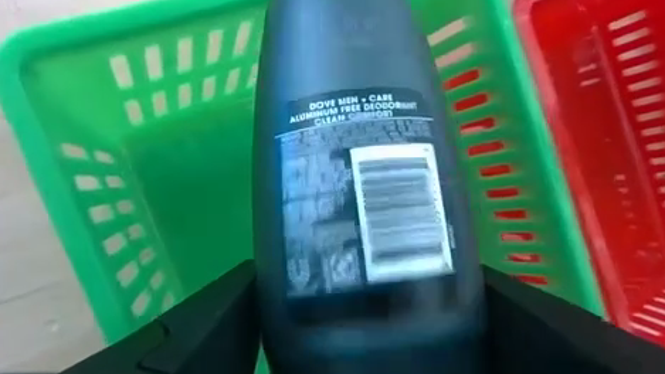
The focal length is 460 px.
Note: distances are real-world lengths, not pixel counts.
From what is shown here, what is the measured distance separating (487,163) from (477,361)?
0.065 metres

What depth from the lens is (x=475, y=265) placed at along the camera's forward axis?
83 mm

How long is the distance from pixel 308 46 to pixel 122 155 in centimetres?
7.7

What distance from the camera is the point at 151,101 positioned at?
123 millimetres

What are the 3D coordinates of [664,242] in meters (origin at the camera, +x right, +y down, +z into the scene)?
(0.156, 0.026, 0.216)

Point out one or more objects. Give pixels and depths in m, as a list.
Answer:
- dark deodorant stick (363,183): 0.075 m
- green basket (138,155): 0.135 m

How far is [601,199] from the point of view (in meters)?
0.204

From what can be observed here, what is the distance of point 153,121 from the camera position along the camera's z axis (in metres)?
0.133

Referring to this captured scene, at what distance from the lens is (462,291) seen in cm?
7.8

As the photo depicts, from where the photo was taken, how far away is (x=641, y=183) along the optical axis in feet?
0.696

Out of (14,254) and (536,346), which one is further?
(14,254)

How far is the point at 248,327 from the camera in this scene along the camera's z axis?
0.090 metres

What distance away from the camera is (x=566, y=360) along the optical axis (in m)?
0.069

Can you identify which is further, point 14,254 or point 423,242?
point 14,254

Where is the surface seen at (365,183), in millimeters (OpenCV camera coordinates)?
(5, -1, 75)

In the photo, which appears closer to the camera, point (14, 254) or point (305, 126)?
point (305, 126)

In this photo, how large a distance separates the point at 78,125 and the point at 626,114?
21.8 centimetres
